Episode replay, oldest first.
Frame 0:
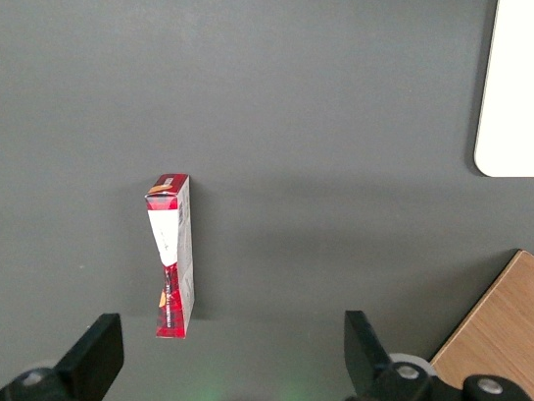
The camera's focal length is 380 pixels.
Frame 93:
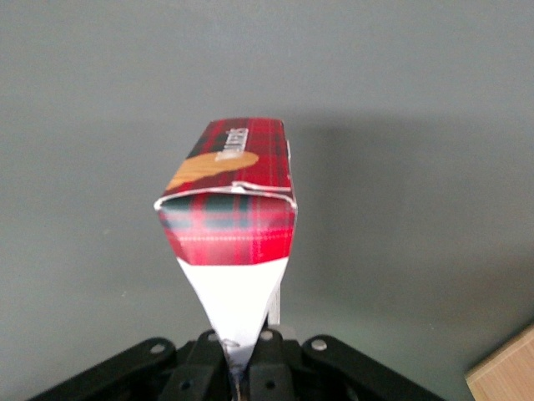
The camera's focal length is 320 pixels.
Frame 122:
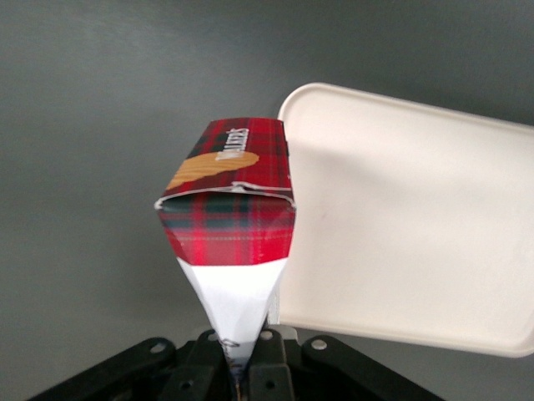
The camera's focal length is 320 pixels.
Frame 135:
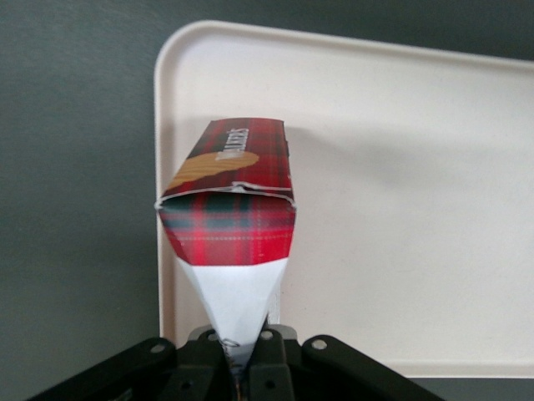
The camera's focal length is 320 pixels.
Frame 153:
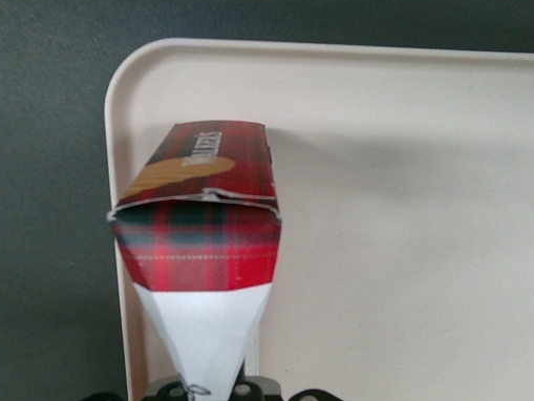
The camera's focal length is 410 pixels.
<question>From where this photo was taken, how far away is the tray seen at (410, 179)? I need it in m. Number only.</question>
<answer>0.226</answer>
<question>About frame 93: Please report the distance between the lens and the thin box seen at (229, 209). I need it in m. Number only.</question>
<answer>0.087</answer>
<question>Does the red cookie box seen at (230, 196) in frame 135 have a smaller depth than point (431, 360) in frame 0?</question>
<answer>yes</answer>
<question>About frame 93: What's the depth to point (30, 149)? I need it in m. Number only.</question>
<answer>0.380</answer>
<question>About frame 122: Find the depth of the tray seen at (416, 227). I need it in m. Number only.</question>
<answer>0.349</answer>
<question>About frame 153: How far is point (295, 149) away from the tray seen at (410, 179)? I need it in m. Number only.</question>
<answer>0.067</answer>
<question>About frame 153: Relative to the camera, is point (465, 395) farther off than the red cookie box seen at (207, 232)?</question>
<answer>yes</answer>
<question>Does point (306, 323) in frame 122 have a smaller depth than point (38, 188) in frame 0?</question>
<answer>yes</answer>
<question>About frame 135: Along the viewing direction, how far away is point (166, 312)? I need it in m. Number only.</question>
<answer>0.251</answer>
